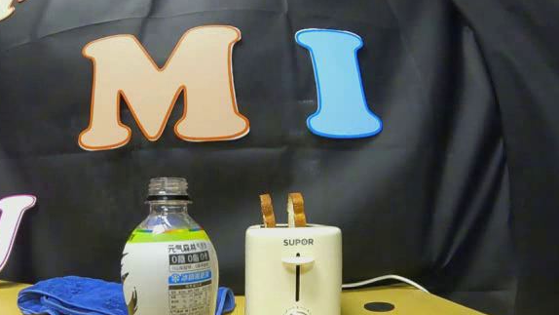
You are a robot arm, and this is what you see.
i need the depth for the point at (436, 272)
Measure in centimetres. Roughly 69.0 cm from the viewpoint.
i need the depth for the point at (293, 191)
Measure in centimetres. Roughly 72.6 cm from the viewpoint.
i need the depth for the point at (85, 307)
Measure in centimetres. Roughly 39.9 cm from the viewpoint.
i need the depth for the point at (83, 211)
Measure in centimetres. Roughly 68.0 cm from the viewpoint.
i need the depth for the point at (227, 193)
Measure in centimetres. Roughly 71.1 cm from the viewpoint.
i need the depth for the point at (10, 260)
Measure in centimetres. Roughly 60.7 cm from the viewpoint.
